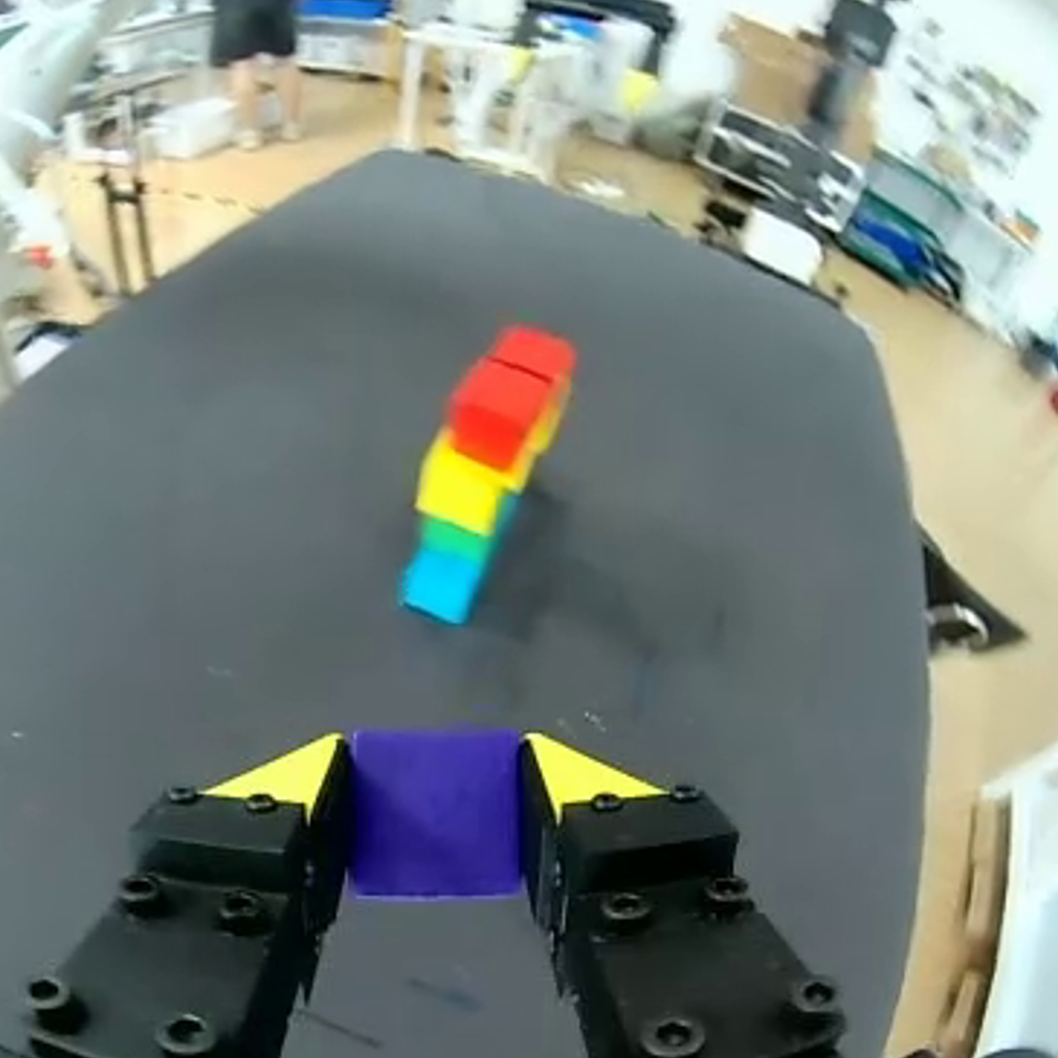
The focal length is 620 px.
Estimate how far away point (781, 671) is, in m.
0.305
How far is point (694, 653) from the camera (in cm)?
30.6
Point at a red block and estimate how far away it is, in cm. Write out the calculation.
Location: (500, 398)
Edges: (471, 457), (515, 369)
Size in the image = √((515 - 471)² + (457 - 369)²) = 98 px
Actual size ≈ 3.9 cm
Depth = focal length · actual size / size in the image = 620 · 3.9 / 98 = 24.7 cm
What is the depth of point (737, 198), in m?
2.712
